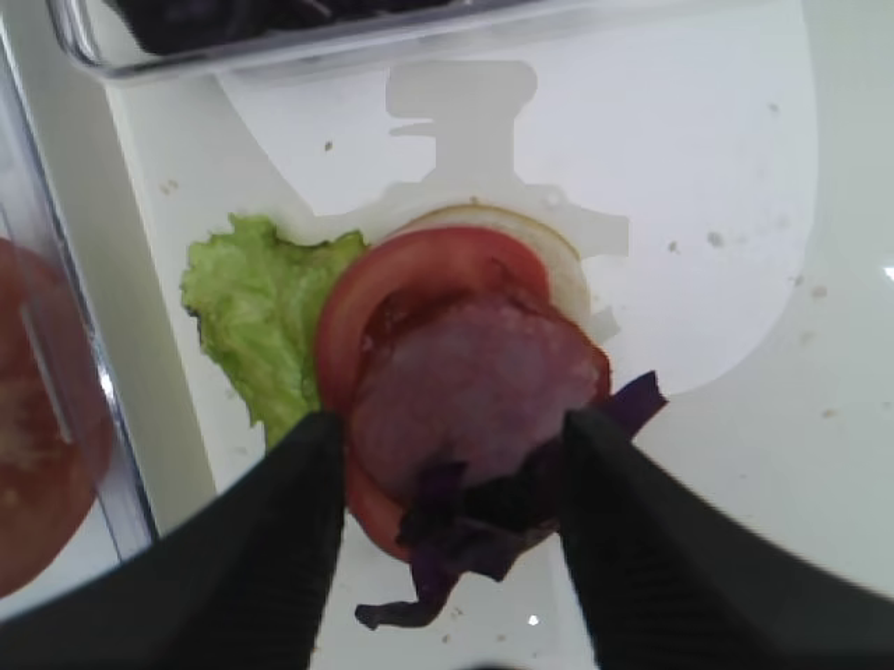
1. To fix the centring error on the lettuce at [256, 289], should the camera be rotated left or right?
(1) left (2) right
1
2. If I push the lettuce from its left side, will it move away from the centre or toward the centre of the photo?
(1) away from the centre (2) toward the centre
2
